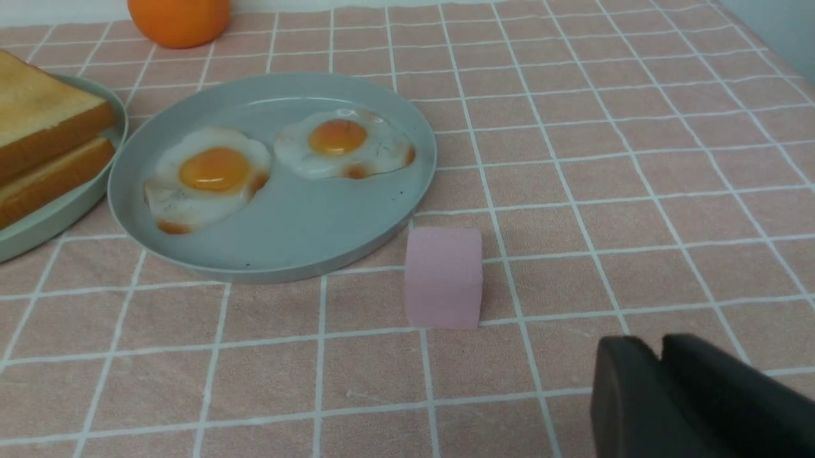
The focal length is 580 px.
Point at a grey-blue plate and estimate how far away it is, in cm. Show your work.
Pixel: (312, 224)
Endpoints: (110, 207), (436, 150)
Size in pixels = √((436 - 110)² + (207 - 150)²) = 331 px
True size ≈ 18.3 cm
Depth = focal length · true size / size in pixels = 580 · 18.3 / 331 = 32.1 cm
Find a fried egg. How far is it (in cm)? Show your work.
Pixel: (213, 169)
Endpoints: (149, 209), (262, 144)
Size in pixels = √((262 - 149)² + (209 - 144)²) = 130 px
True size ≈ 7.9 cm
Depth = focal length · true size / size in pixels = 580 · 7.9 / 130 = 35.2 cm
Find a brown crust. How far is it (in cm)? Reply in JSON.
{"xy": [27, 153], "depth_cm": 31.7}
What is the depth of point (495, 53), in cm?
45.8
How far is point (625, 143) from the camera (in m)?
0.372
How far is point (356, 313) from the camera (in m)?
0.280
